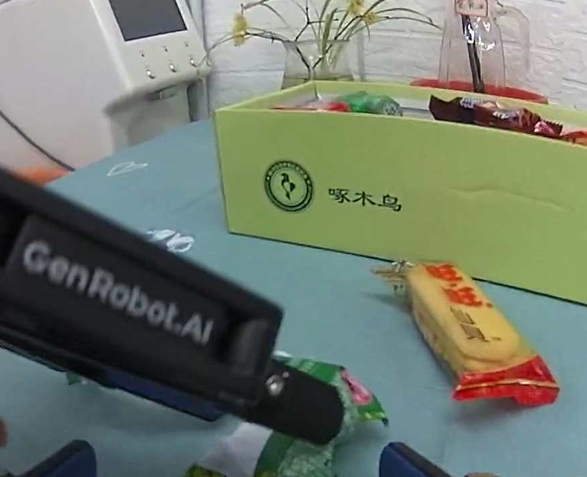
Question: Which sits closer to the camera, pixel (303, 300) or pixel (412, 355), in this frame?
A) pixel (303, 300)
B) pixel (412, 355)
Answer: B

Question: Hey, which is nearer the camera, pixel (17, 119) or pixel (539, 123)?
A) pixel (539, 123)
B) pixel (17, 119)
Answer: A

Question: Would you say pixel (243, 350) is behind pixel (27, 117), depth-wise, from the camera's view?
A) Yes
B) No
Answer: B

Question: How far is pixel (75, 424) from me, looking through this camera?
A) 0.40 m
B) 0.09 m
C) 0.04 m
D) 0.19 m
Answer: D

